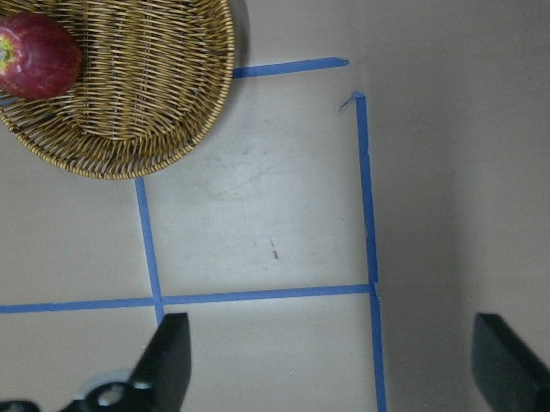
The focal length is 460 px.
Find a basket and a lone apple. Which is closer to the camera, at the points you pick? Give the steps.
Basket: pixel (152, 65), depth ~ 45.9 cm
Lone apple: pixel (26, 55), depth ~ 40.2 cm
Depths: 40.2 < 45.9
Closer to the camera: lone apple
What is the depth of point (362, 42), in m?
0.447
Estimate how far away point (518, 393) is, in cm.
11.6
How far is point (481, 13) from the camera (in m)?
0.433
